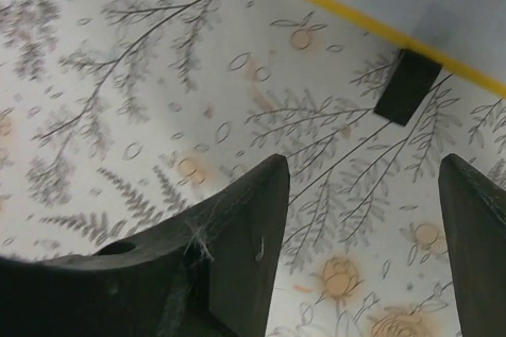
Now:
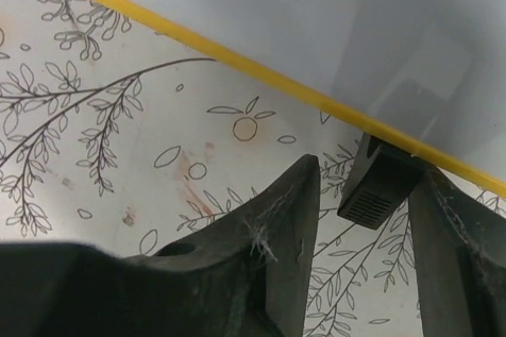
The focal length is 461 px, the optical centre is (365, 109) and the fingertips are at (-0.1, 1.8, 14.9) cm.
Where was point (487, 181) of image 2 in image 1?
[504, 91]
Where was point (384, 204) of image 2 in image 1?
[412, 110]
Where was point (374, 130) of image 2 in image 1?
[407, 43]
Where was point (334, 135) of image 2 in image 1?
[374, 46]
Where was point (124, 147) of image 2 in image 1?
[206, 53]
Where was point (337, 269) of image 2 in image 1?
[374, 161]
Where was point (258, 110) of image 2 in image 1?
[313, 23]
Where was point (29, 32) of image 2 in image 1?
out of view
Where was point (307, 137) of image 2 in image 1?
[351, 47]
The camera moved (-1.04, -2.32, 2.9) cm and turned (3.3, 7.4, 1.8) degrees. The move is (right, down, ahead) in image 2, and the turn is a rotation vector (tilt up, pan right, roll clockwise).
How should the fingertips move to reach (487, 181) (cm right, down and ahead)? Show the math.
Match in image 1: (504, 91)
Lens distortion: small
With the camera's turn undone = (504, 91) rotated by (-3.3, -7.4, -1.8) degrees = (441, 114)
Disparity in y = 114 - 181 = -67 px
Pixels from centre = 114 - 109 = 5 px
Depth = (focal length · move down - pixels from centre · move ahead) / disparity = (461 · (-2.32) - 5 · 2.9) / (-67) = (-1069.52 - 14.5) / (-67) = -1084.02 / (-67) = 16.2 cm
Right of the camera = (x - centre x) · depth / focal length = (487 - 365) · 16.2 / 461 = 4.3 cm
Down from the camera = (y - centre y) · depth / focal length = (181 - 109) · 16.2 / 461 = 2.5 cm
Offset = (right, down, depth) - fingertips = (4.3, 2.5, 16.2) - (-0.1, 1.8, 14.9) = (4.4, 0.7, 1.3) cm
Between the fingers? maybe
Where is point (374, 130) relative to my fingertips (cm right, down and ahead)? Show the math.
Match in image 1: (407, 43)
Lens distortion: small
With the camera's turn undone = (407, 43) rotated by (-3.3, -7.4, -1.8) degrees = (346, 70)
Disparity in y = 70 - 130 = -60 px
Pixels from centre = 70 - 109 = -39 px
Depth = (focal length · move down - pixels from centre · move ahead) / disparity = (461 · (-2.32) - (-39) · 2.9) / (-60) = (-1069.52 - (-113.1)) / (-60) = -956.42 / (-60) = 15.9 cm
Right of the camera = (x - centre x) · depth / focal length = (374 - 365) · 15.9 / 461 = 0.3 cm
Down from the camera = (y - centre y) · depth / focal length = (130 - 109) · 15.9 / 461 = 0.7 cm
Offset = (right, down, depth) - fingertips = (0.3, 0.7, 15.9) - (-0.1, 1.8, 14.9) = (0.4, -1.1, 1.0) cm
Between the fingers? maybe
